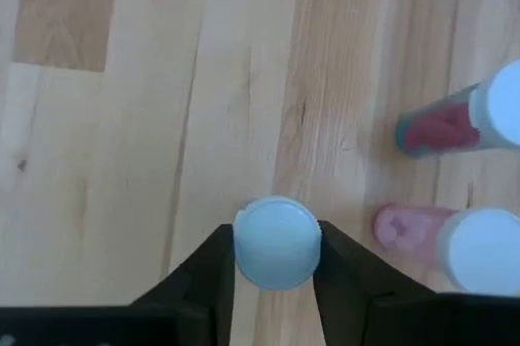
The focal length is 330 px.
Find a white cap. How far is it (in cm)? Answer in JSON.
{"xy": [277, 232], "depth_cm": 9.2}
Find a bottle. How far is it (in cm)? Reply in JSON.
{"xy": [475, 242], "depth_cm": 9.5}
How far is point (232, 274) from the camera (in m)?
0.093
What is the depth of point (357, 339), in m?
0.064
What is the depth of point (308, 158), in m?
0.158
